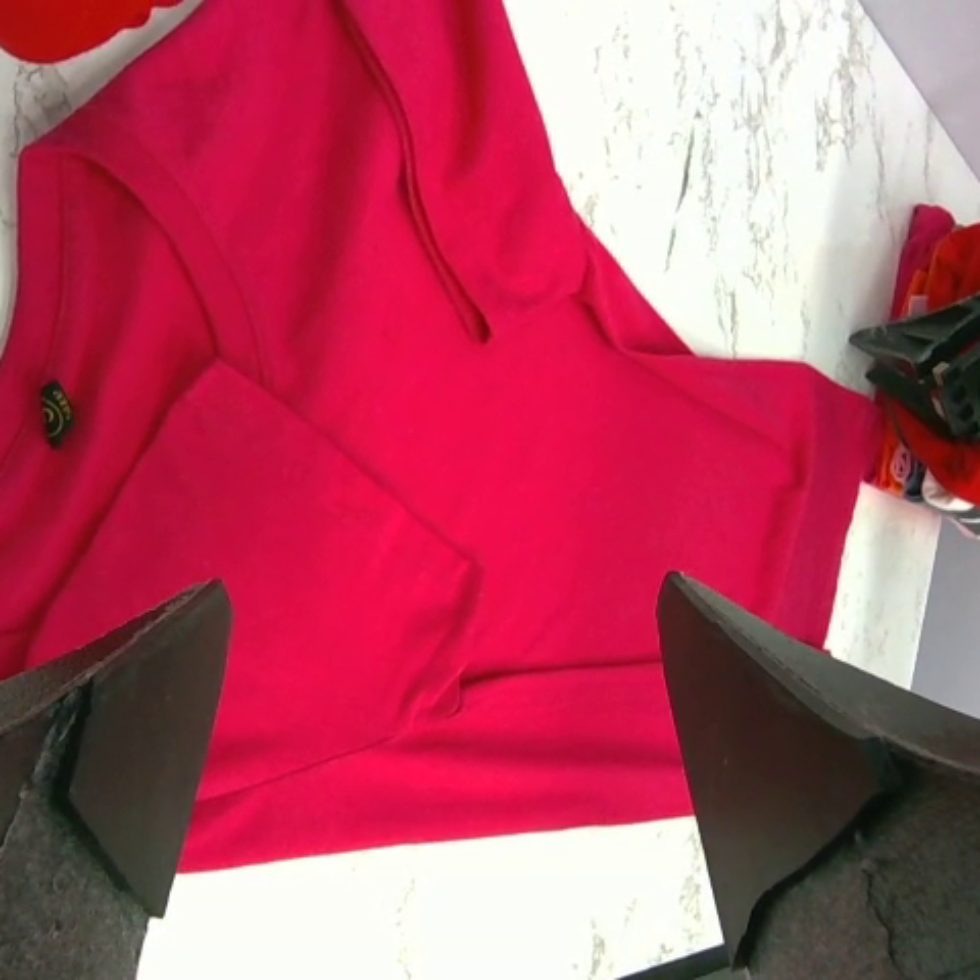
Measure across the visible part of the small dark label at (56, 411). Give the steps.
True size ≈ 1.9 cm
Opposite edges: (53, 382), (61, 441)
Apparent size = √((61 - 53)² + (441 - 382)²) = 60 px
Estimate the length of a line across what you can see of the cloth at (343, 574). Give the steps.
True size ≈ 34.7 cm
Opposite edges: (239, 863), (524, 76)
Apparent size = √((524 - 239)² + (863 - 76)²) = 837 px
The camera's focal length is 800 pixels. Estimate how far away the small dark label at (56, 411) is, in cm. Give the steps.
Distance from the camera = focal length · true size / apparent size = 800 · 1.9 / 60 = 25.3 cm
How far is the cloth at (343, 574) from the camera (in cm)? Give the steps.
Distance from the camera = focal length · true size / apparent size = 800 · 34.7 / 837 = 33.2 cm
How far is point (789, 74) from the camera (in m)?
0.53
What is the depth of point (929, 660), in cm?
83.8
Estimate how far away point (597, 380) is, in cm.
43.0
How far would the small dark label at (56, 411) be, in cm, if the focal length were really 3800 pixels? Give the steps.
Distance from the camera = focal length · true size / apparent size = 3800 · 1.9 / 60 = 120.3 cm
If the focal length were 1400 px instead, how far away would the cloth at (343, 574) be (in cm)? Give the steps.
Distance from the camera = focal length · true size / apparent size = 1400 · 34.7 / 837 = 58.0 cm
